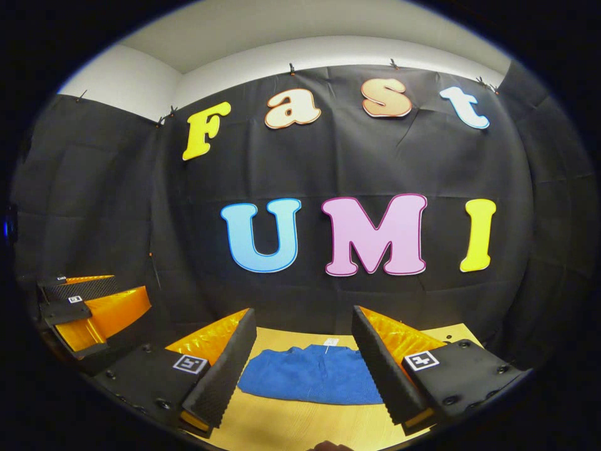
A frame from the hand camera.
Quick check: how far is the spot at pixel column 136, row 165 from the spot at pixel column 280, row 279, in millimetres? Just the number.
942
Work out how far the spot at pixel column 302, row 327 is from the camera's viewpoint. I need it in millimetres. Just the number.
740
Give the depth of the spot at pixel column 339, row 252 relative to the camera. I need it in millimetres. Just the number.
674
